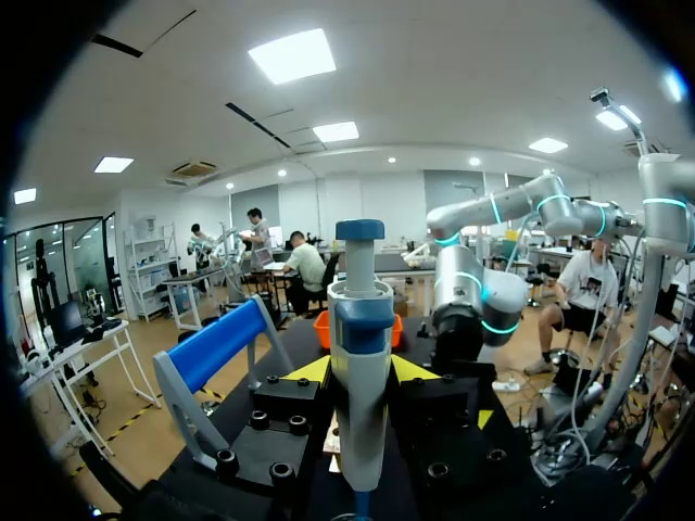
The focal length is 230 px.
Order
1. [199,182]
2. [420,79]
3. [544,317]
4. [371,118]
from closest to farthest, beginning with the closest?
[544,317] → [420,79] → [371,118] → [199,182]

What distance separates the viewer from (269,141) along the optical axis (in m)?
2.937

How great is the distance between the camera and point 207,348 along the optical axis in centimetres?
29.3

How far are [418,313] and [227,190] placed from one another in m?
5.386

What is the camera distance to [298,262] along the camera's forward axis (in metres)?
2.623

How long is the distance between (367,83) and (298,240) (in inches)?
80.43

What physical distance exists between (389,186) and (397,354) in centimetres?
523.1

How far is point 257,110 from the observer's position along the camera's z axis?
1.934 m

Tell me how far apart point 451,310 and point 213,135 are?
3335 mm

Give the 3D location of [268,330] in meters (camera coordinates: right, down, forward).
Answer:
(-0.199, 0.131, 0.474)

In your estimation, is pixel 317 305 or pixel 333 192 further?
pixel 333 192

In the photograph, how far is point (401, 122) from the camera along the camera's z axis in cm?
272.9

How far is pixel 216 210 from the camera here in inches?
212.28

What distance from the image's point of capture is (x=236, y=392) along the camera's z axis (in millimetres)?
505

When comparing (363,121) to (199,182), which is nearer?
(363,121)

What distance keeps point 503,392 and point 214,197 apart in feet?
23.273

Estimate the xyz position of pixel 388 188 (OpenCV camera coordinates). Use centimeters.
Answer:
(72.1, -203.1, 533.9)

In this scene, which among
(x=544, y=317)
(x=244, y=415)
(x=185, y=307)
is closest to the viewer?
(x=244, y=415)

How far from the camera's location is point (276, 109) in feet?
6.614

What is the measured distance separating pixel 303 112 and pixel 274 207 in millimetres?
3723

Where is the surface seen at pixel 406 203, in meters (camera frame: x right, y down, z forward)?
(1.173, -1.664, 5.383)

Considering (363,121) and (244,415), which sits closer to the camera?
(244,415)

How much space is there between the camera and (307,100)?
6.464ft
